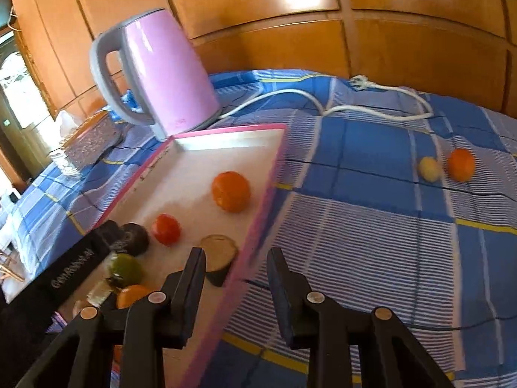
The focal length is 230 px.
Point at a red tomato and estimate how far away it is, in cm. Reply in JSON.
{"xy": [166, 228], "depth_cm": 20.9}
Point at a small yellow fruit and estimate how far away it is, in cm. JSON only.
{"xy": [429, 169], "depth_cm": 18.2}
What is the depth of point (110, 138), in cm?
51.6
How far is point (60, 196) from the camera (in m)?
0.443
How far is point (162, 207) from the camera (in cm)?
27.0
